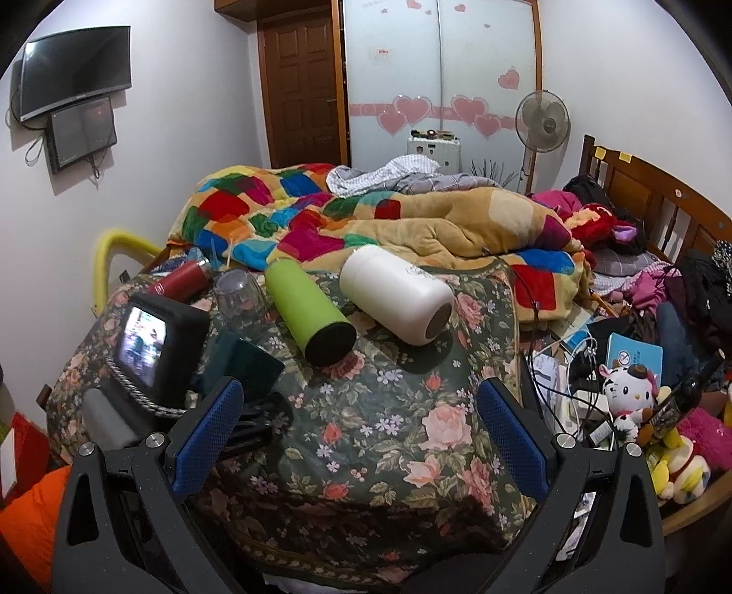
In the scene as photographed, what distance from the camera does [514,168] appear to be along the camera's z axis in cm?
179.7

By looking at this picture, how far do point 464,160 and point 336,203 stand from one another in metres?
1.523

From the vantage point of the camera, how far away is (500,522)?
0.639 feet

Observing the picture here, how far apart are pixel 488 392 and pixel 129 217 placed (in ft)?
5.689

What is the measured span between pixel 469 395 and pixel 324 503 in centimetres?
19.0

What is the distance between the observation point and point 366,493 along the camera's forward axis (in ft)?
0.705

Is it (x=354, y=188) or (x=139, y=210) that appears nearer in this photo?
(x=354, y=188)

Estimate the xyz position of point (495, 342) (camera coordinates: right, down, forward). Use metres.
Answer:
(0.215, 0.064, 0.402)

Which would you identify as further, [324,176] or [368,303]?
[324,176]

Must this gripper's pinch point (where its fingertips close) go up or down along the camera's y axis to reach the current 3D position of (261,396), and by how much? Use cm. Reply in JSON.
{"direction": "down", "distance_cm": 5.2}

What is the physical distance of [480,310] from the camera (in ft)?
1.392

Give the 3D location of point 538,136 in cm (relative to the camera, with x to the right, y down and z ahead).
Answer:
(108.8, -99.5, 122.1)

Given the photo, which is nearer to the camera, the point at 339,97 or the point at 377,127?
the point at 339,97

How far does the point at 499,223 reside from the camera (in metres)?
0.615

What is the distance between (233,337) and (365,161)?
6.991ft

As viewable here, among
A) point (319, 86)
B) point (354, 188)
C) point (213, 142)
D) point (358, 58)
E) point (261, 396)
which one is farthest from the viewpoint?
point (319, 86)

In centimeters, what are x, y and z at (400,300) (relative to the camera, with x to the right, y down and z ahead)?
(4.7, -0.1, 30.3)

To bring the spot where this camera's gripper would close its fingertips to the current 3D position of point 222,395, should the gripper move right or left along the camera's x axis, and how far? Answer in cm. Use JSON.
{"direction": "left", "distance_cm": 5.4}

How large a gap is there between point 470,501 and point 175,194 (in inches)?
80.63

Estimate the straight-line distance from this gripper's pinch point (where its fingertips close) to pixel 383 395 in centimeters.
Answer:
18.0

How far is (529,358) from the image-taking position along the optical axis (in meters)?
0.486

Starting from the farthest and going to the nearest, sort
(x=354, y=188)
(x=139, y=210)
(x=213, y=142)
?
(x=213, y=142)
(x=139, y=210)
(x=354, y=188)

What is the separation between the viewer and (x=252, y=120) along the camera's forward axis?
7.507 ft

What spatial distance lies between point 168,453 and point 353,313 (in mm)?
335

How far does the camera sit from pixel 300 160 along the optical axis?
262.5 cm

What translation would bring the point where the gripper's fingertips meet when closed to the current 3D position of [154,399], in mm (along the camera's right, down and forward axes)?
(-123, 22, 2)

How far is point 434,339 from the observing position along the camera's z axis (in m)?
0.347
